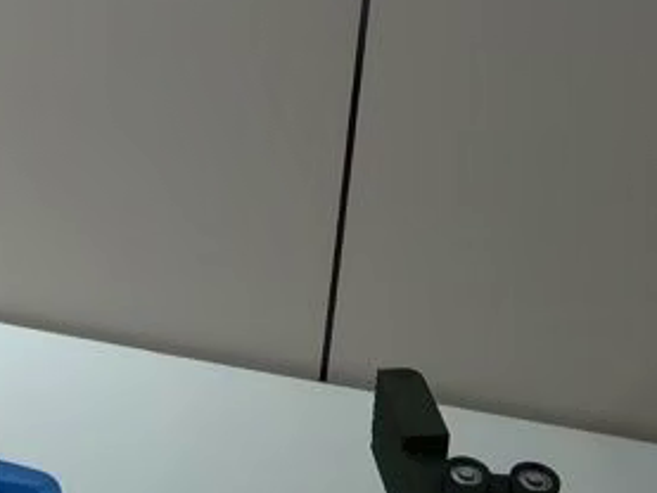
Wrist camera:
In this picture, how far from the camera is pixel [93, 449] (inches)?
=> Approximately 19.9 inches.
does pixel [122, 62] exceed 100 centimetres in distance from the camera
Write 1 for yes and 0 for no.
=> 0
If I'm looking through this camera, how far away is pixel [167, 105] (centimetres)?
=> Approximately 52.6 centimetres.
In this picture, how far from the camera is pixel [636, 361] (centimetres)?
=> The depth is 55.3 centimetres.
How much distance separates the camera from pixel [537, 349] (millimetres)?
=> Maybe 559 millimetres.
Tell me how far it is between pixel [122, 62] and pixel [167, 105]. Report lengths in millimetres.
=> Just about 36 millimetres.
